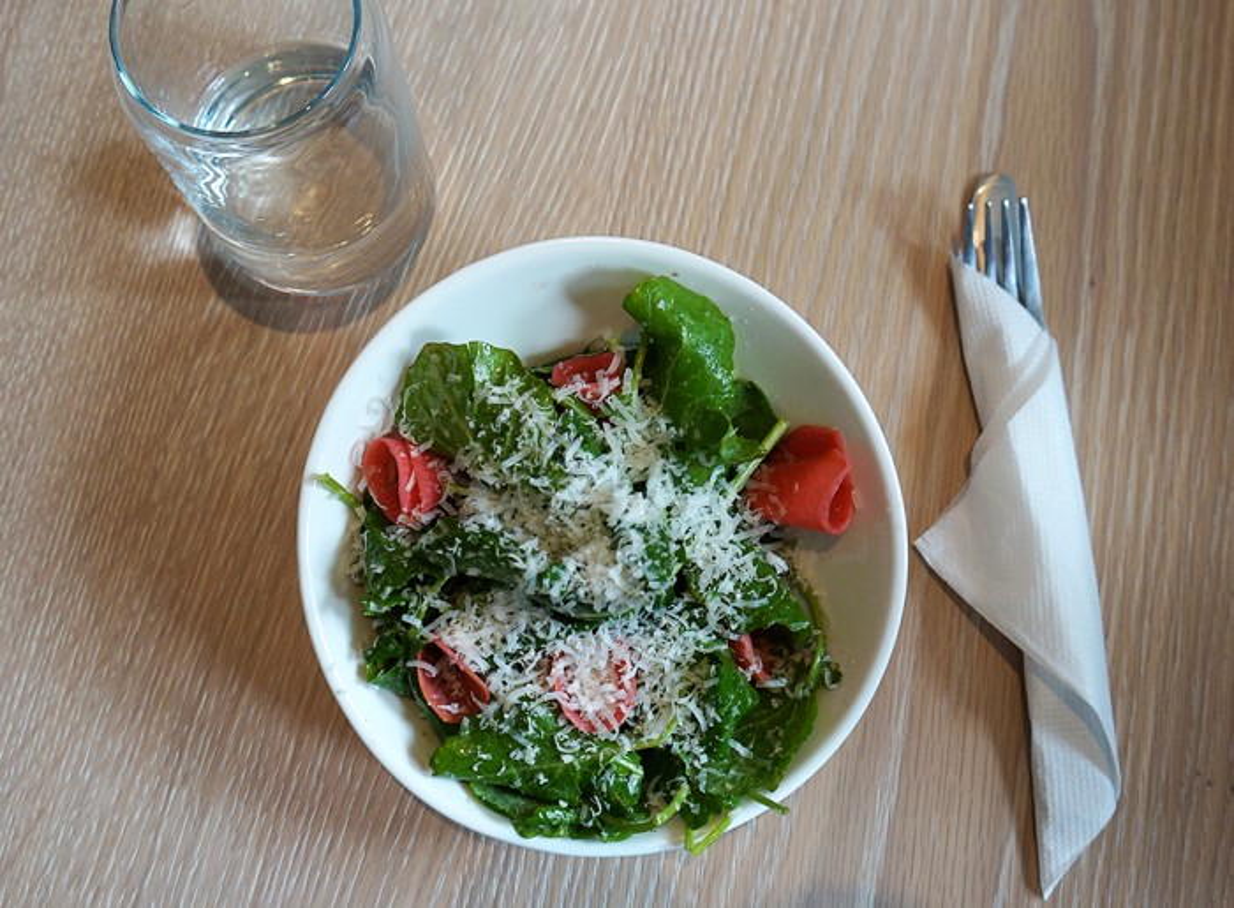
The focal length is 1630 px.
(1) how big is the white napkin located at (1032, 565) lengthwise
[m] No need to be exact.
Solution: 0.20
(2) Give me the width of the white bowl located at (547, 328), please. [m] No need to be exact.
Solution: 0.19
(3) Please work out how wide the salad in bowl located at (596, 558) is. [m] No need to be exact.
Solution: 0.18
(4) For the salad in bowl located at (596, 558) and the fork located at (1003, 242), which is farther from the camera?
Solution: fork
